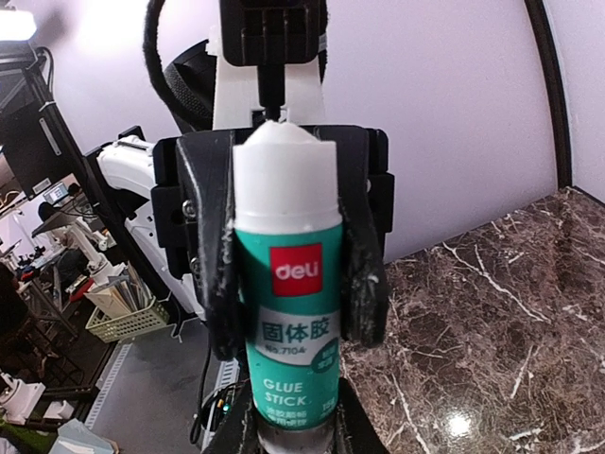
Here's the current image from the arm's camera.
Can you tell if the spot at pixel (25, 357) is more than 140 cm away from the camera? (Y/N) Answer: Y.
Need the farther of the spot at pixel (283, 363) and the spot at pixel (35, 211) from the camera. Reply in plain English. Answer: In this photo, of the spot at pixel (283, 363) and the spot at pixel (35, 211), the more distant one is the spot at pixel (35, 211).
camera to the spot at pixel (133, 122) longer than camera to the spot at pixel (181, 338)? (Y/N) Answer: N.
farther from camera: the spot at pixel (476, 341) or the spot at pixel (15, 290)? Reply in plain English. Answer: Of the spot at pixel (476, 341) and the spot at pixel (15, 290), the one with the larger depth is the spot at pixel (15, 290).
how far the spot at pixel (181, 338) from the spot at pixel (15, 290)
Reply in plain English. Answer: As the crow flies, the spot at pixel (181, 338) to the spot at pixel (15, 290) is 234.6 cm.
how far away is the spot at pixel (283, 363) from the spot at pixel (25, 357)
Reply in plain English. Answer: The spot at pixel (25, 357) and the spot at pixel (283, 363) sit about 307.1 cm from each other.
For the log: distance between the spot at pixel (35, 211) and the spot at pixel (133, 122)? Reply in plain English. Answer: The straight-line distance between the spot at pixel (35, 211) and the spot at pixel (133, 122) is 350.5 cm.
